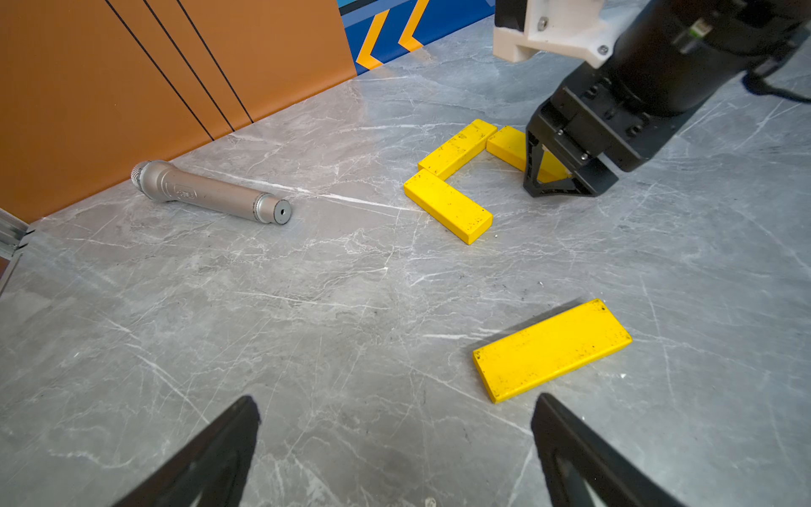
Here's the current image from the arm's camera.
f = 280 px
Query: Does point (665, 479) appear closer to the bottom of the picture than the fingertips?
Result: yes
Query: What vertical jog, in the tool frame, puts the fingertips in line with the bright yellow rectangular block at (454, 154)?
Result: 3.6 cm up
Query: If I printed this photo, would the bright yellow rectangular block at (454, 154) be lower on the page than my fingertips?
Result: no
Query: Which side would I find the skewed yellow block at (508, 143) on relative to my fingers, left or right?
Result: right
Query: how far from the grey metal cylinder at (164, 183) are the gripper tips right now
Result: 39.0 cm
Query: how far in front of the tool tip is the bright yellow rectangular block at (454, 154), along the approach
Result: 24.3 cm
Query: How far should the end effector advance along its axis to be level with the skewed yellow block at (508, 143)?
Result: 23.9 cm
